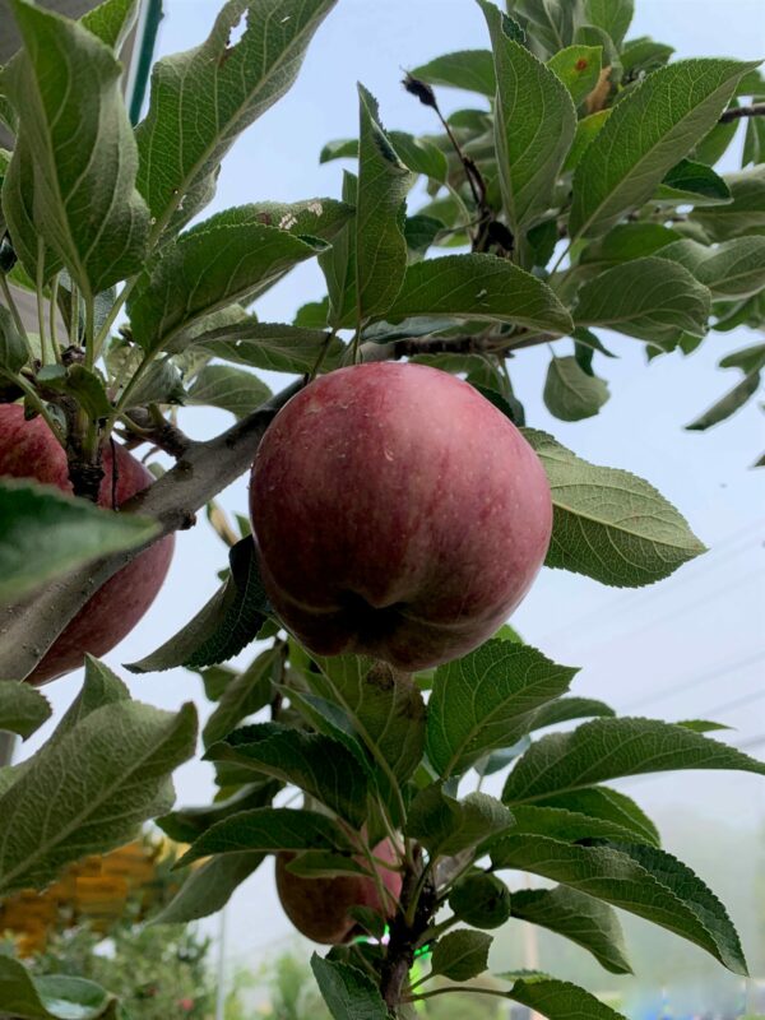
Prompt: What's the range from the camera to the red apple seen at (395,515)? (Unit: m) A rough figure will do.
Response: about 0.36 m

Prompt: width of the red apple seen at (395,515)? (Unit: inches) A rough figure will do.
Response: about 3 in

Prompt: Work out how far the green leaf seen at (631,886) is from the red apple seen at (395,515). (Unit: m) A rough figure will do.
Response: about 0.14 m

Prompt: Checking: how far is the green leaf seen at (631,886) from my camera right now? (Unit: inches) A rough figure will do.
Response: about 17 in

